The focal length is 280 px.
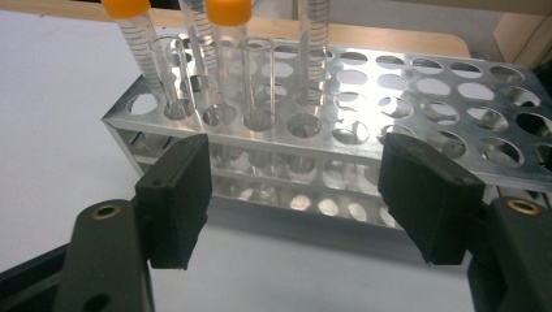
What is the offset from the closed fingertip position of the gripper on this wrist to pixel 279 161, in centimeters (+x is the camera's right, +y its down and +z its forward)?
(-0.7, -0.3, 4.8)

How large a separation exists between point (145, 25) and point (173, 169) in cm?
10.5

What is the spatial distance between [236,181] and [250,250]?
4.5 cm

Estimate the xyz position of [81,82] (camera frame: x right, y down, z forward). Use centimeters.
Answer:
(-21.0, -8.0, 30.4)

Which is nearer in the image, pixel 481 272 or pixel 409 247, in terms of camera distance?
pixel 481 272

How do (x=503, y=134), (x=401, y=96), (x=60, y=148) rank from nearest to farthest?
(x=503, y=134)
(x=401, y=96)
(x=60, y=148)

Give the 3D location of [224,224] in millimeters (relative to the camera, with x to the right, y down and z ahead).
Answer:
(-35, 46, 192)

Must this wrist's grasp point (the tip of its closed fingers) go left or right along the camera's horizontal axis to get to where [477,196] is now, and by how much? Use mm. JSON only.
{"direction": "right", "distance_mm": 42}

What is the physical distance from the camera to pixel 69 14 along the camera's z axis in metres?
0.461

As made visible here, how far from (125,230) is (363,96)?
0.141m

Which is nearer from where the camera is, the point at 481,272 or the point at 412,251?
the point at 481,272

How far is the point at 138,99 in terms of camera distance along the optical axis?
0.566 feet

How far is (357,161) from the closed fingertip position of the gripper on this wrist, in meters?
0.041

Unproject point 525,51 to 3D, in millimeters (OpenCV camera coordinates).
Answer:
(1112, -467, 1253)

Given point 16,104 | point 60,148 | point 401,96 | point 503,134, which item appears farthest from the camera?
point 16,104

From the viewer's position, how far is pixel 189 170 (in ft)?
0.271

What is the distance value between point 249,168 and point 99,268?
0.377 feet

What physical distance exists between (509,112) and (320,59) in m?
0.106

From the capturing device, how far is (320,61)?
0.164 metres

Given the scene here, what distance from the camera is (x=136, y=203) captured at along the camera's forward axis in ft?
0.237

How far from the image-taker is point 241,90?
0.162 m

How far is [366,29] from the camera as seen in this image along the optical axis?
41.1 cm

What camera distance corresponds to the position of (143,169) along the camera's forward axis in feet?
0.614

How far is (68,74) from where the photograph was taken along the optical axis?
0.314 meters

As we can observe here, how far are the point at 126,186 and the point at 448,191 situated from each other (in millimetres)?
212

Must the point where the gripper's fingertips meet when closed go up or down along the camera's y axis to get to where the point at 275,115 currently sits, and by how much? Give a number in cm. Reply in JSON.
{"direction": "up", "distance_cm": 2.9}

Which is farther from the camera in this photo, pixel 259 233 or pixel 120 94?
pixel 120 94
